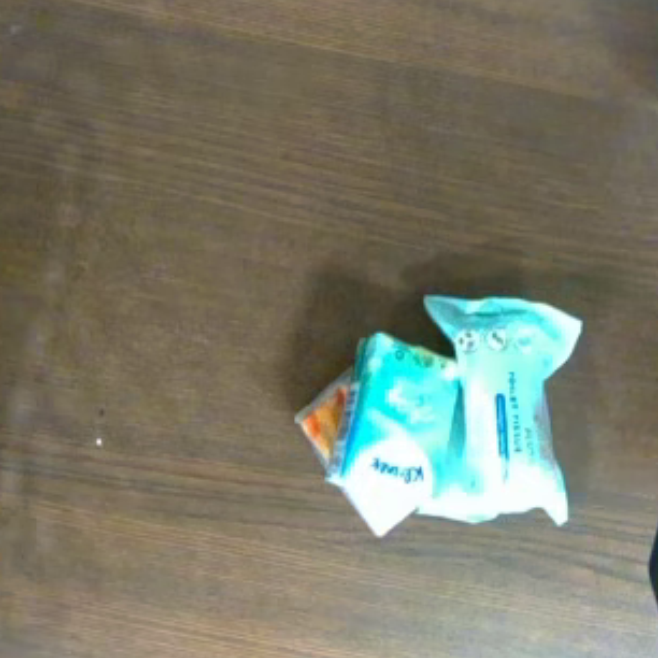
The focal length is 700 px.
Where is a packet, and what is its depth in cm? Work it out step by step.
Position in the image: (515, 336)
Edge pixels: (497, 515), (502, 300)
Size in the image = √((502 - 497)² + (515 - 300)²) = 215 px
Real size ≈ 10.9 cm
Depth = focal length · real size / size in the image = 700 · 10.9 / 215 = 35.5 cm
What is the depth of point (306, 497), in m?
0.384
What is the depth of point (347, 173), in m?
0.399
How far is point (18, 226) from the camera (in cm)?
39.2
